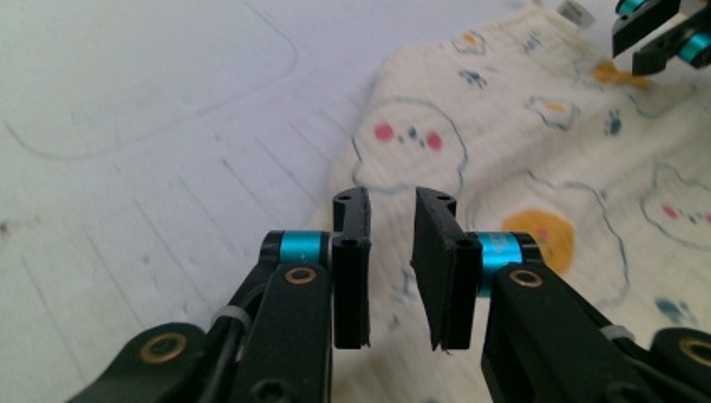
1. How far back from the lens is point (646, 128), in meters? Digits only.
0.229
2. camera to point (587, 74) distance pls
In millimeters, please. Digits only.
248
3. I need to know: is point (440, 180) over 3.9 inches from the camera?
yes
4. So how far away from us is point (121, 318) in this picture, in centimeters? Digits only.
12.1
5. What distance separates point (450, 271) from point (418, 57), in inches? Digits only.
7.3
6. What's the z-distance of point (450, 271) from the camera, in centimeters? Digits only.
7.7
